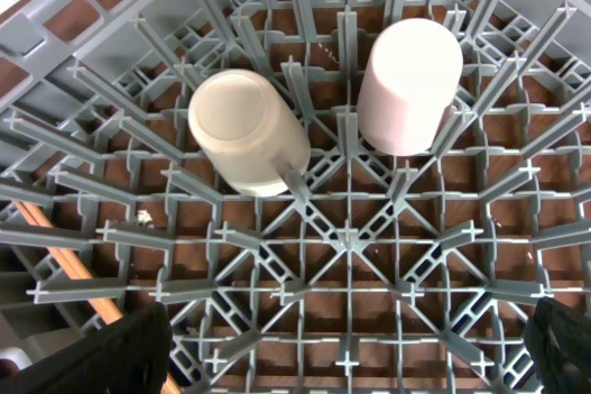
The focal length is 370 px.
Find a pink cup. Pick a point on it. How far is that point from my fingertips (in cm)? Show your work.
Where the fingertips would meet: at (342, 333), depth ≈ 9.5 cm
Pink cup: at (408, 82), depth ≈ 22.0 cm
Forward = object depth − fingertip depth = 22.0 − 9.5 = 12.5 cm
Right of the fingertips ≈ 4.0 cm
Down from the fingertips ≈ -10.5 cm
Distance = √(forward² + right² + down²) = √(12.5² + 4.0² + (-10.5)²) = 16.8 cm
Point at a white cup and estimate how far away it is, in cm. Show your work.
Pixel: (248, 131)
Edges: (211, 161), (286, 104)
Apparent size = √((286 − 211)² + (161 − 104)²) = 94 px
Actual size ≈ 6.0 cm
Distance from the camera = focal length × actual size / apparent size = 370 × 6.0 / 94 = 23.6 cm
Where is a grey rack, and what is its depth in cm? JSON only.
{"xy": [347, 234], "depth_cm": 27.0}
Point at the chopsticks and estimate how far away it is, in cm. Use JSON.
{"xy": [71, 263], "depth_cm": 29.0}
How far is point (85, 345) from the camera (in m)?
0.069
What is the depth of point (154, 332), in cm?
8.8
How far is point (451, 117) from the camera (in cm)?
24.3
